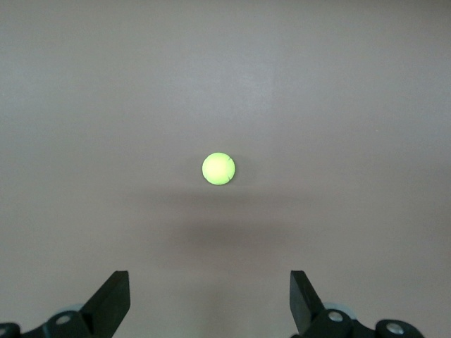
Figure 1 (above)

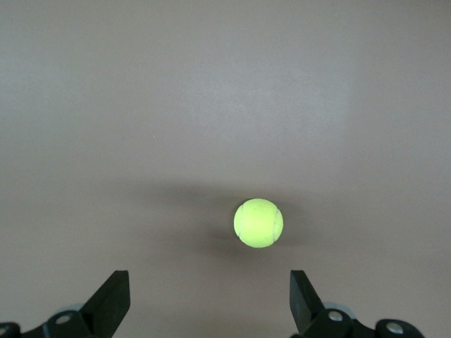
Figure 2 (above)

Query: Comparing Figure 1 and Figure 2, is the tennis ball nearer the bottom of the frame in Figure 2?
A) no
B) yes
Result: B
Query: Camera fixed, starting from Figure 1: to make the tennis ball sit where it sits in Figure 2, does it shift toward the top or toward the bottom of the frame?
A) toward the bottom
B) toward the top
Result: A
